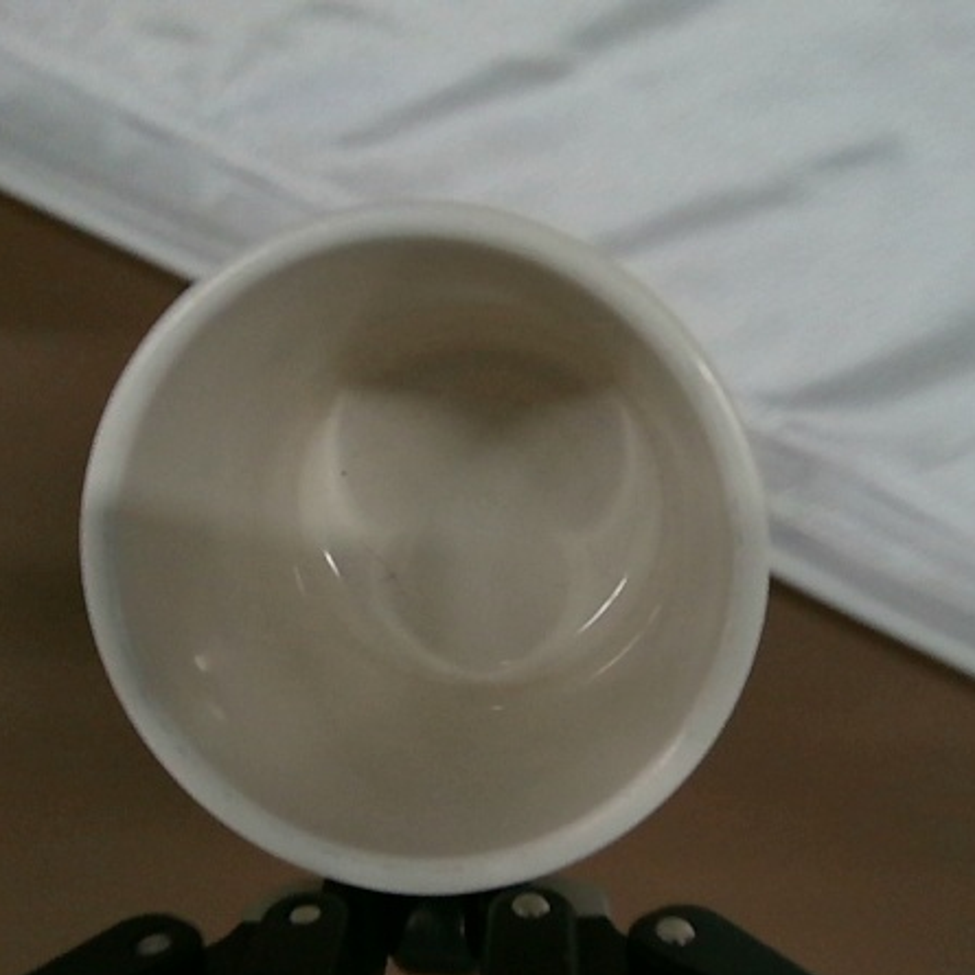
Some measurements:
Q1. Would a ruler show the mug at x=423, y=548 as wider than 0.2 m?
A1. No.

